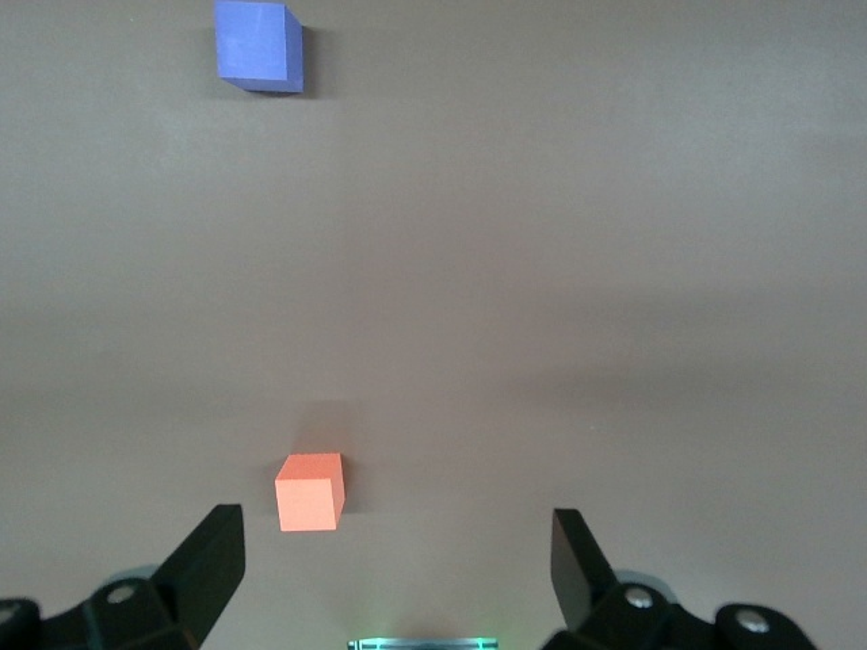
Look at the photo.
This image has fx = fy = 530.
If the photo is revealed on screen with an upward wipe, which of the orange block @ (308, 484) or the blue block @ (260, 54) shows up first?
The orange block
To blur out the blue block @ (260, 54) for privacy, which half of the image can stay sharp, left or right?
Right
If the blue block @ (260, 54) slid sideways at a constant speed, which way, left or right, would get it out of the photo later?
Right
